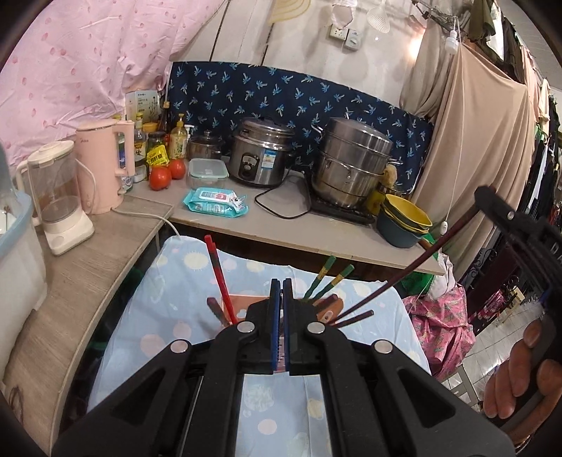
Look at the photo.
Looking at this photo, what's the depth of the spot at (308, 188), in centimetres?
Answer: 90.0
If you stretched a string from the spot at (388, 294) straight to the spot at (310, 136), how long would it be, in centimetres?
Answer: 82.9
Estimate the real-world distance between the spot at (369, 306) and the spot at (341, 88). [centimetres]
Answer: 95.8
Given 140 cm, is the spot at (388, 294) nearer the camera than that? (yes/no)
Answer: yes
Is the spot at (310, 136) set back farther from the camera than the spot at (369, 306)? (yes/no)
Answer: yes
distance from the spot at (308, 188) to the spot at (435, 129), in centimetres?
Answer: 80.5
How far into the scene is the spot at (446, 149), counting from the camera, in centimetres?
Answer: 85.5
